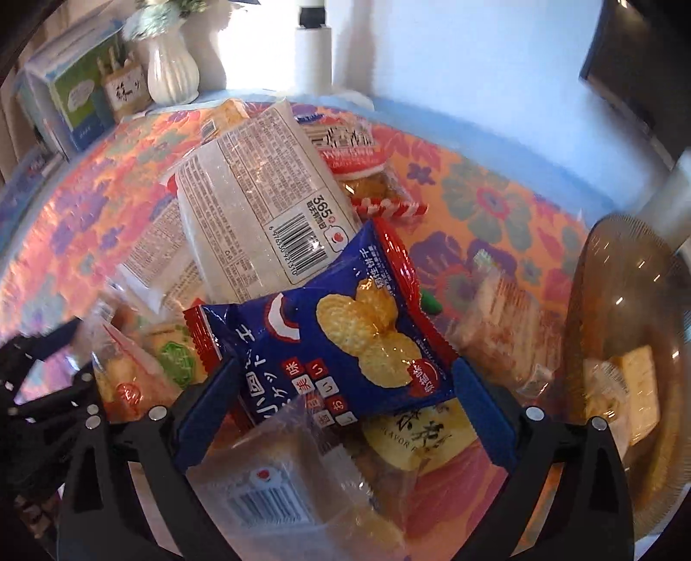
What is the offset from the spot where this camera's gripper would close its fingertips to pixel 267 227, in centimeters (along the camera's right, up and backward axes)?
(-4.1, 6.6, -0.1)

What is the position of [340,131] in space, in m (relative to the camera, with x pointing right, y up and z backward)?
(-0.004, 0.111, -0.171)

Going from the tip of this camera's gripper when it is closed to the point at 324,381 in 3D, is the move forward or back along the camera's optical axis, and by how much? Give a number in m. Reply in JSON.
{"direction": "back", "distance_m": 0.030}

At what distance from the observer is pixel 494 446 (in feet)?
0.207

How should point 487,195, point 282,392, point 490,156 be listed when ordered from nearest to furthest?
point 282,392, point 487,195, point 490,156

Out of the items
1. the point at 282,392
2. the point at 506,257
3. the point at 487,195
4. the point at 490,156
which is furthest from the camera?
the point at 490,156

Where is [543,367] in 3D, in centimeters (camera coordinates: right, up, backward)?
(10.7, -4.5, -10.9)

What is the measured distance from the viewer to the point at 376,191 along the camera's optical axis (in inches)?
6.63

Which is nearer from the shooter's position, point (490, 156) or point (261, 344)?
point (261, 344)

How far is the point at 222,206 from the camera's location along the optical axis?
129mm

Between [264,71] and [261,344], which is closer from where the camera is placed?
[261,344]

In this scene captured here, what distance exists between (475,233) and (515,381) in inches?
5.03

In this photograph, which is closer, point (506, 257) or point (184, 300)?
point (184, 300)

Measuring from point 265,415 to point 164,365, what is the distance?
0.186ft

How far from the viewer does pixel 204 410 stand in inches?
2.88

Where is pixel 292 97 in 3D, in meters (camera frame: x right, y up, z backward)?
(-0.061, 0.218, -0.252)

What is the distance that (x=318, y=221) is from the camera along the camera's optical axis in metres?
0.130

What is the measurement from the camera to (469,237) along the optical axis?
194mm

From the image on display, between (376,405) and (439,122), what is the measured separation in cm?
35.6

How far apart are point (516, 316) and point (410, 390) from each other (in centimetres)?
8.0

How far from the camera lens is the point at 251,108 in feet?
0.820

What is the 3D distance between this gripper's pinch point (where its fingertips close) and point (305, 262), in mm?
52

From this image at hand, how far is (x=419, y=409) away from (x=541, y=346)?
81mm

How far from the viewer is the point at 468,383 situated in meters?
0.087

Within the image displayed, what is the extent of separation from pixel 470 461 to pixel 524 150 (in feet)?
1.344

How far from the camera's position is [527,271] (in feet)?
0.598

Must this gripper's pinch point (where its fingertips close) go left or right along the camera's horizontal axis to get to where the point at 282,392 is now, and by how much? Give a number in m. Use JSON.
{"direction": "left", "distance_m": 0.027}
